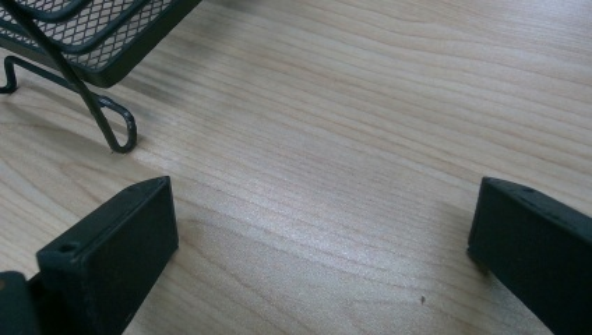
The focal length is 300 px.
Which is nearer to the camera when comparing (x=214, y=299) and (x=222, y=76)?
(x=214, y=299)

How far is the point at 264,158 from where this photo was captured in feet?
0.449

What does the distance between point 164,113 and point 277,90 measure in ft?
0.188

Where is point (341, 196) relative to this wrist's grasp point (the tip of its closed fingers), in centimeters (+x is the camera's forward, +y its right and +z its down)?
(1.6, 1.1, 0.3)

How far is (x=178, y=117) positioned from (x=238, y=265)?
0.078m

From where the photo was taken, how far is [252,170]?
134 millimetres

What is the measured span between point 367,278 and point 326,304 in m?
0.019

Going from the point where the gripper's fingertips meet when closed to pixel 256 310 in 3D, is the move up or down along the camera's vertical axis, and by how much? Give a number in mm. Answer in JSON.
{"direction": "down", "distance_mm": 43}

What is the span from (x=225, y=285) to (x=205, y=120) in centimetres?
7.7

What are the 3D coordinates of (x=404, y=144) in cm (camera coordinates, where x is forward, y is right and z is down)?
(13.8, 5.0, -1.1)

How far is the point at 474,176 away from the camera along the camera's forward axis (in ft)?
0.430

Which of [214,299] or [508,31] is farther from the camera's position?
[508,31]

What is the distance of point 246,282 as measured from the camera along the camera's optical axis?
0.114 metres

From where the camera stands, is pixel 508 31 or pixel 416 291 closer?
pixel 416 291

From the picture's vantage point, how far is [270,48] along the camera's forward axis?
16.7 centimetres

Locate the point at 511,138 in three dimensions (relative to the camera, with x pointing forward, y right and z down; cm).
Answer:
(13.8, 10.0, -1.4)

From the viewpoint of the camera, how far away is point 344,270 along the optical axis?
11.5 cm

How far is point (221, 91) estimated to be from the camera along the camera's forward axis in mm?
155

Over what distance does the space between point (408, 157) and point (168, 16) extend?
0.412 feet

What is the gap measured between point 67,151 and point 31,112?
0.115 ft

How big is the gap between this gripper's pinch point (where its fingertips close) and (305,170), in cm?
2.3

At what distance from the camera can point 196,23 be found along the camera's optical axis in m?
0.178

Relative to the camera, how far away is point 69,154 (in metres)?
0.142

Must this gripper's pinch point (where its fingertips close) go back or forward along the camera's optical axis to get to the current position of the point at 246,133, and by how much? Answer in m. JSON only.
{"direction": "forward", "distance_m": 0.031}

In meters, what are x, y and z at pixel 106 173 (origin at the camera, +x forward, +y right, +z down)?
(0.136, -0.085, 0.002)
